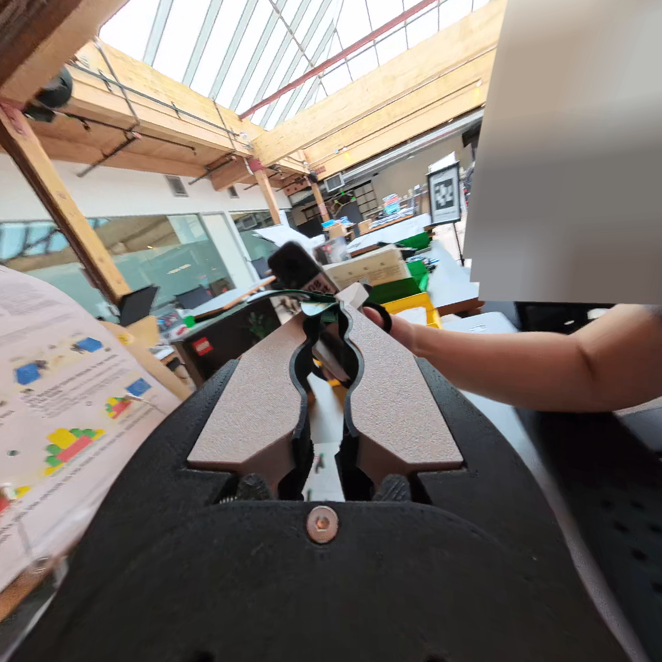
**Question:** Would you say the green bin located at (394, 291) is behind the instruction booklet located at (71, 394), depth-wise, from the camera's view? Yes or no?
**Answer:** Yes.

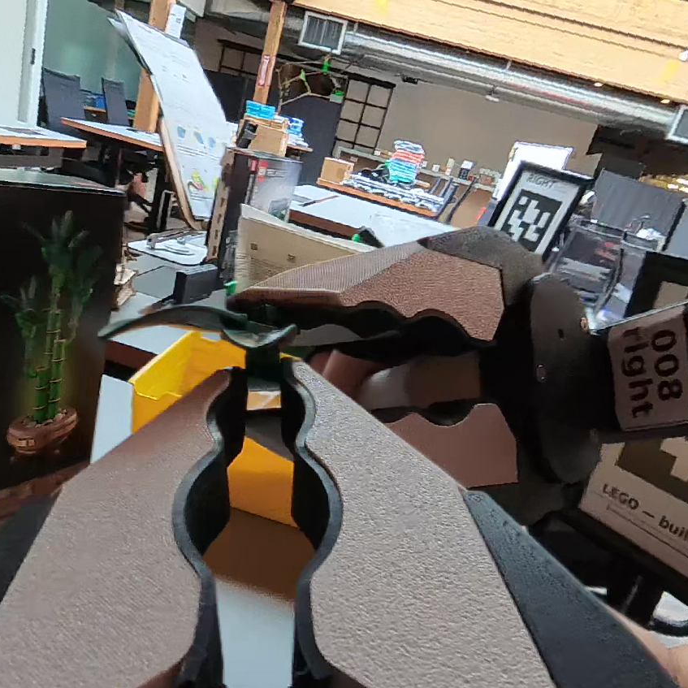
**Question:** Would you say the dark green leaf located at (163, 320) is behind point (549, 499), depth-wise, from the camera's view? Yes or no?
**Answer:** No.

